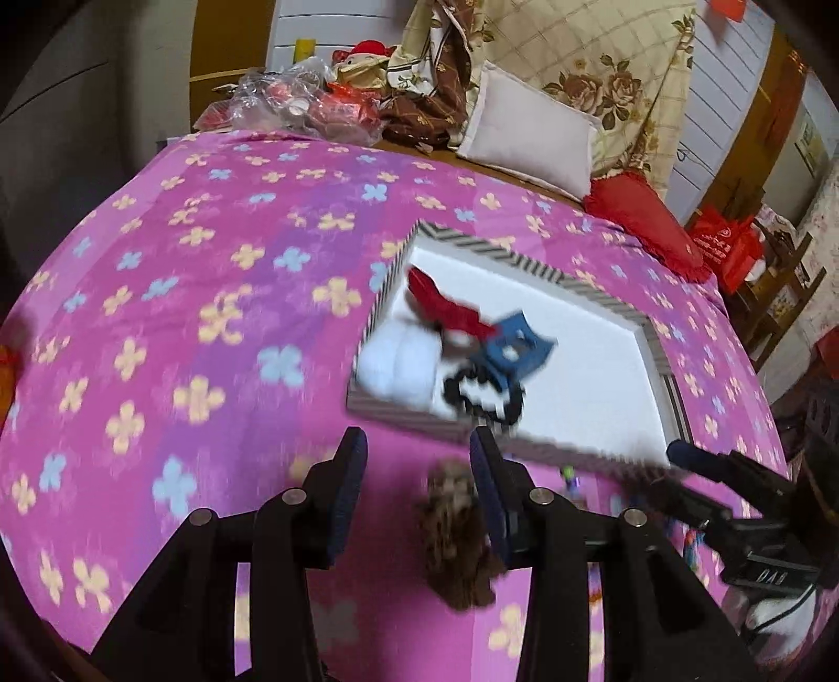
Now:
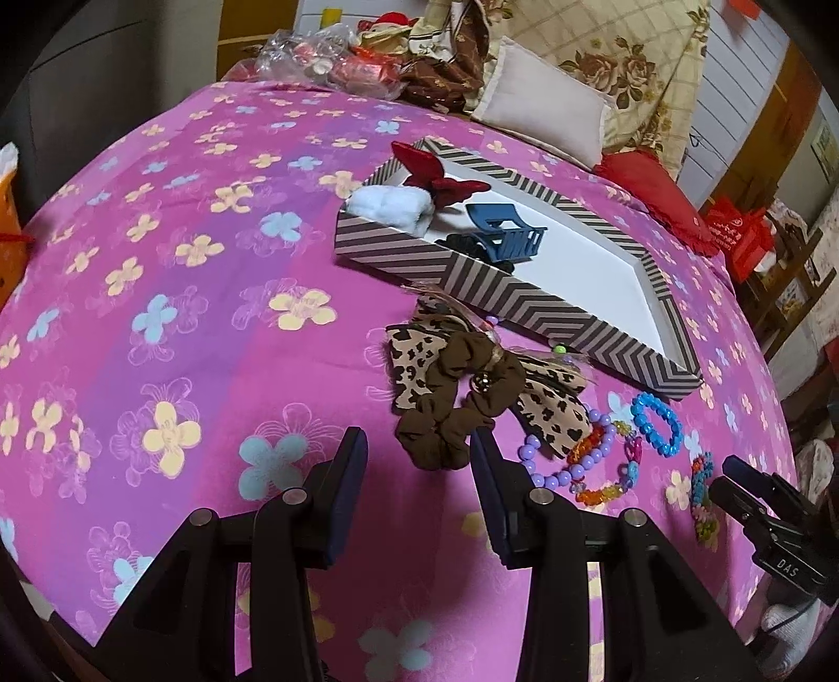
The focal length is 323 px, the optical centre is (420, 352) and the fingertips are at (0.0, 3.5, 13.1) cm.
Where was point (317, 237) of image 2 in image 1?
[322, 378]
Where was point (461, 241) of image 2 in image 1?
[471, 372]
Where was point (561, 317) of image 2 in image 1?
[572, 454]
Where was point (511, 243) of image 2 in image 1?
[523, 365]
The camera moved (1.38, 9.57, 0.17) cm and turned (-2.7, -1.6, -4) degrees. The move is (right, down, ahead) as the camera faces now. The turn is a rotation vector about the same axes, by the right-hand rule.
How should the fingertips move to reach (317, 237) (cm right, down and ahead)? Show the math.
Same point in image 1: (322, 378)
Lens distortion: too large to triangulate
Estimated depth ≈ 23.8 cm
Right of the camera ≈ -8.2 cm
Down from the camera ≈ -9.2 cm
Offset = (right, down, depth) - fingertips = (-8.2, -9.2, 23.8) - (0.0, 3.5, 13.1) = (-8.2, -12.7, 10.7) cm
Between the fingers? no
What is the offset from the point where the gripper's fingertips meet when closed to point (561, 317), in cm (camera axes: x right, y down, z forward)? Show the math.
Same point in image 1: (572, 454)
Lens distortion: too large to triangulate
Estimated depth ≈ 20.1 cm
Right of the camera ≈ 9.5 cm
Down from the camera ≈ -2.3 cm
Offset = (right, down, depth) - fingertips = (9.5, -2.3, 20.1) - (0.0, 3.5, 13.1) = (9.5, -5.8, 7.0) cm
Between the fingers? no
